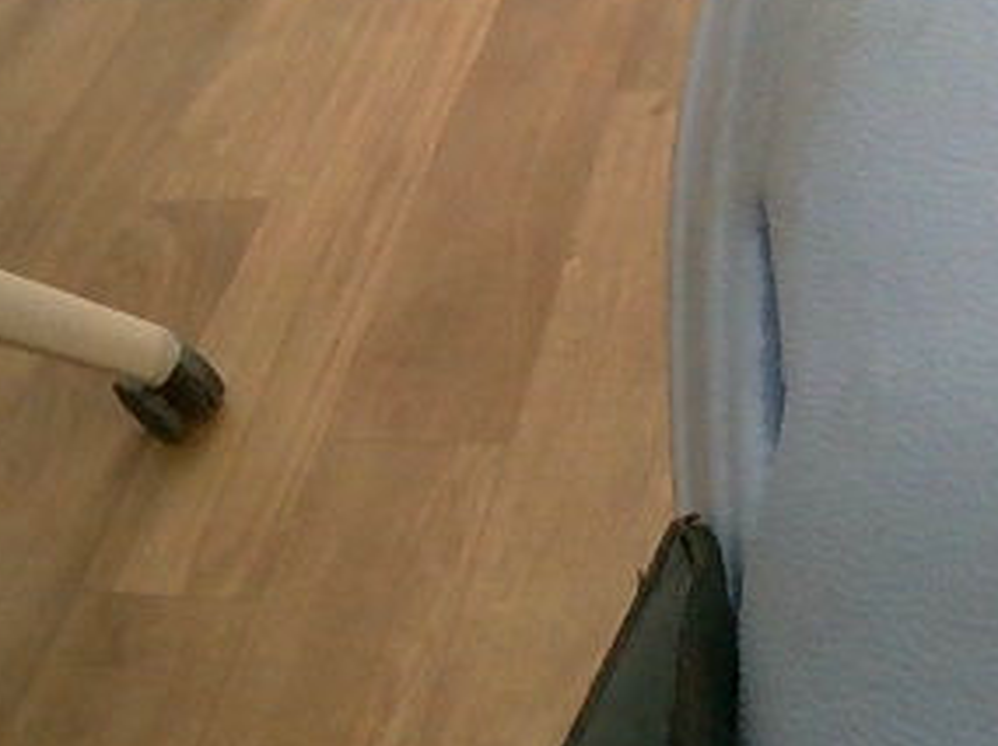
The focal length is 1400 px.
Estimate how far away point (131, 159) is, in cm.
100.4
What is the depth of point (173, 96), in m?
1.055
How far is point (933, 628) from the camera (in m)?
0.070
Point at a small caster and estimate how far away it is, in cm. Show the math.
Location: (176, 404)
Endpoints: (134, 419), (218, 375)
Span in pixels = sqrt((218 - 134)^2 + (419 - 375)^2) = 95 px
True span ≈ 5.2 cm
Depth = focal length * true span / span in pixels = 1400 * 5.2 / 95 = 76.6 cm
